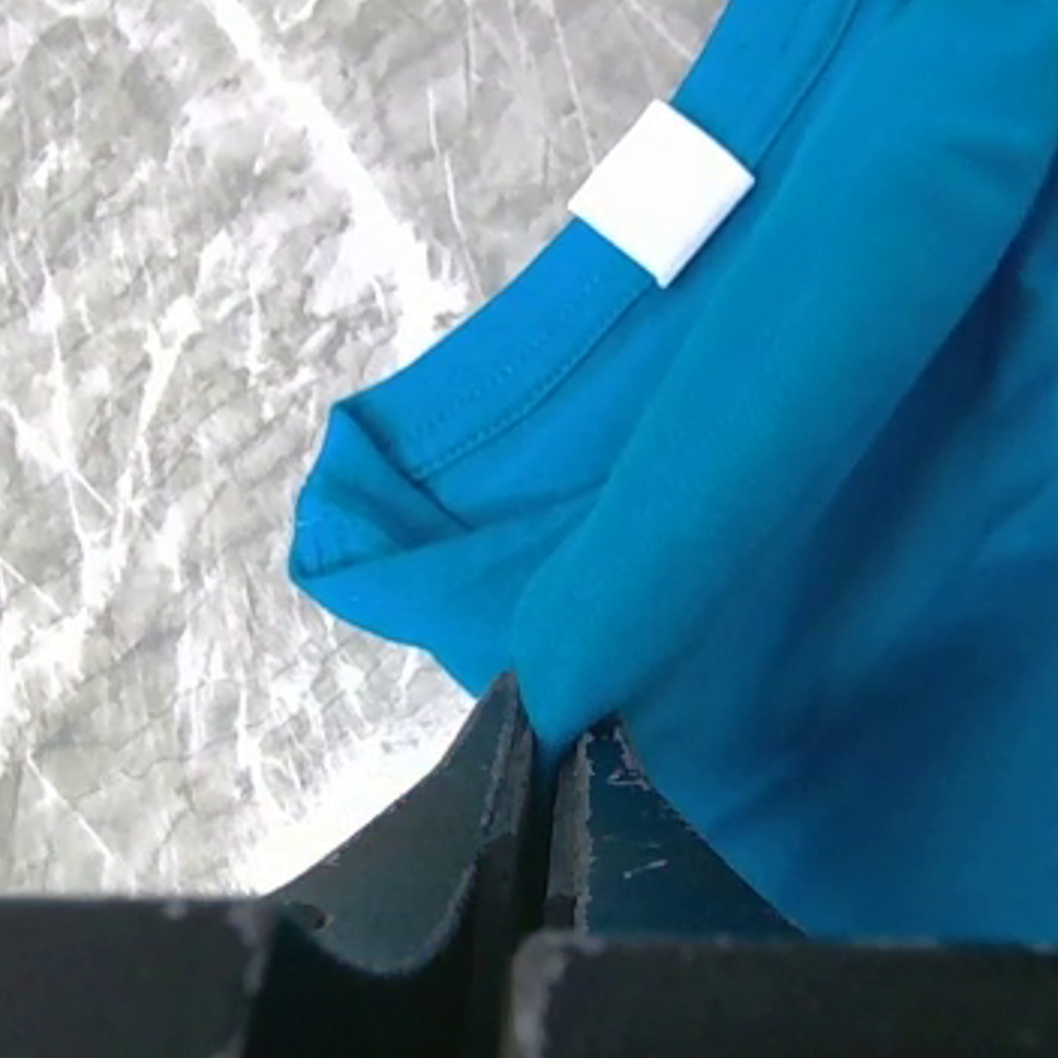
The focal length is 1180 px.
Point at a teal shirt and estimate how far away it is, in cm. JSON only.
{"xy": [1050, 542], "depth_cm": 18.8}
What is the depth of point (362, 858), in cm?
8.9
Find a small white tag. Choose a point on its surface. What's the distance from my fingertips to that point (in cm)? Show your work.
Where the fingertips would meet: at (562, 707), depth ≈ 14.9 cm
Small white tag: at (668, 184), depth ≈ 21.8 cm
Ahead = object depth - fingertip depth = 21.8 - 14.9 = 6.9 cm
Right of the fingertips ≈ 1.7 cm
Down from the fingertips ≈ -8.9 cm
Straight-line distance = √(ahead² + right² + down²) = √(6.9² + 1.7² + (-8.9)²) = 11.4 cm
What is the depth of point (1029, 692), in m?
0.186
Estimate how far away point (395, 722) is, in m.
0.224
